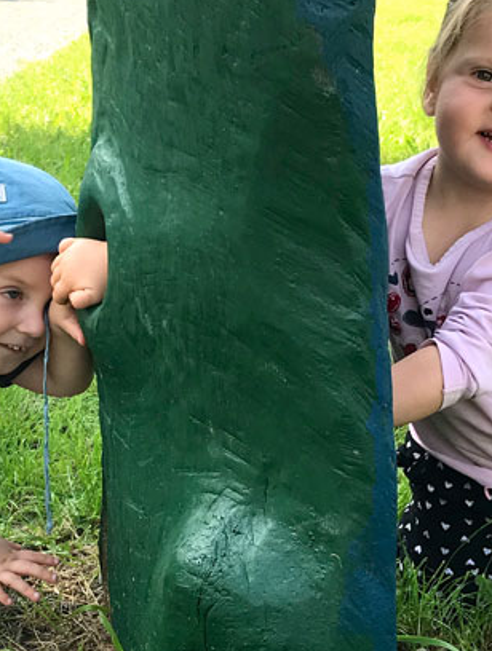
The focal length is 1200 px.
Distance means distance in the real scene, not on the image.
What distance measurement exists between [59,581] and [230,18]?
137 cm

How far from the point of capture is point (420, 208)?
220cm

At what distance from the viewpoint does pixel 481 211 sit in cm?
213

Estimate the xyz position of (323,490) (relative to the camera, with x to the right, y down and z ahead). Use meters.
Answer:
(0.10, 0.22, 1.58)

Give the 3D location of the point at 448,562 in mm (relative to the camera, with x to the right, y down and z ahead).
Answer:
(402, 471, 2387)

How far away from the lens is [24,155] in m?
5.62

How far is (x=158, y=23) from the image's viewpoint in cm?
157

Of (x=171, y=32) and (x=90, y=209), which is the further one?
(x=90, y=209)

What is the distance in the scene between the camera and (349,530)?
157 cm

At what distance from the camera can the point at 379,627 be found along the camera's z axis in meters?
1.61

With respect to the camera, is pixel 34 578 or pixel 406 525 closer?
pixel 34 578

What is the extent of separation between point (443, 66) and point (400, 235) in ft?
0.97

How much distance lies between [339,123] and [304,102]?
5cm

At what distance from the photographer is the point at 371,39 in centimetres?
145

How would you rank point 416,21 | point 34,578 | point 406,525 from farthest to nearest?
point 416,21
point 406,525
point 34,578

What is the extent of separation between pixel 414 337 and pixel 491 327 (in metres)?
0.30

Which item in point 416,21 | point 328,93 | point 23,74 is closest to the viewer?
point 328,93

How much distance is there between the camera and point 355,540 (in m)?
1.57

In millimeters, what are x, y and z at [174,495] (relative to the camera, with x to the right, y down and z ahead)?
(-103, 248, 1738)

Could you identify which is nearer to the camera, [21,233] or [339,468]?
[339,468]

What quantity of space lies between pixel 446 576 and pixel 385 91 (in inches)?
226

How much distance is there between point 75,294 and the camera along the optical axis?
1.87 m

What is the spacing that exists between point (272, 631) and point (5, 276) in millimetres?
814
